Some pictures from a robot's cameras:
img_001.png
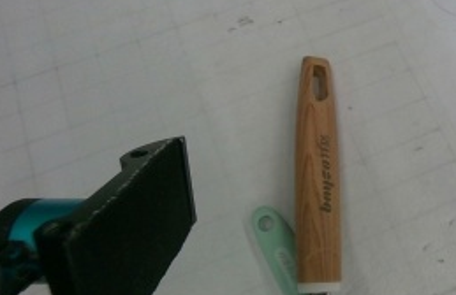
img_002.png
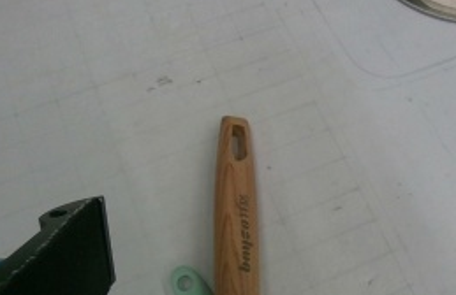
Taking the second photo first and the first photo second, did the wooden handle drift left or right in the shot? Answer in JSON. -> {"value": "right"}
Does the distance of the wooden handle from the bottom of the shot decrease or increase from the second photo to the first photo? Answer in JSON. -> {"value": "increase"}
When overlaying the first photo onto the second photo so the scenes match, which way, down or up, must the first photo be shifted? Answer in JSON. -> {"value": "down"}
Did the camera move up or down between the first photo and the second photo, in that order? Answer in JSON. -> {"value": "up"}
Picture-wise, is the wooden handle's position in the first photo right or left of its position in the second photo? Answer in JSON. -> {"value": "right"}
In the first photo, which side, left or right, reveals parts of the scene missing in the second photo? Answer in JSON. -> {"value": "left"}
